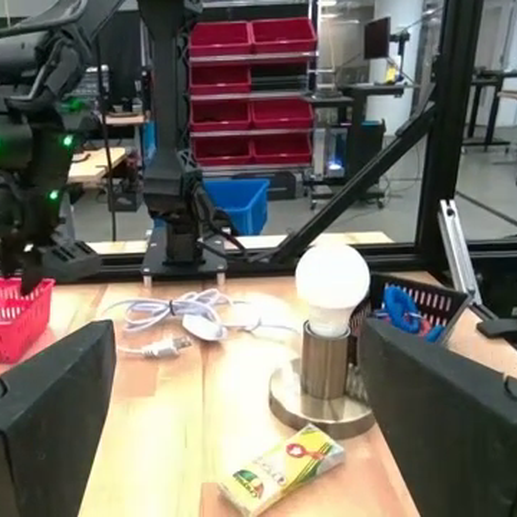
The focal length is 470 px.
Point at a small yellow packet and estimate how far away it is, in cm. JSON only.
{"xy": [306, 454], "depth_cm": 34.6}
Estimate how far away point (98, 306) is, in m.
0.630
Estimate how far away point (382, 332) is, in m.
0.095
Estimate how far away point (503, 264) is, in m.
0.678
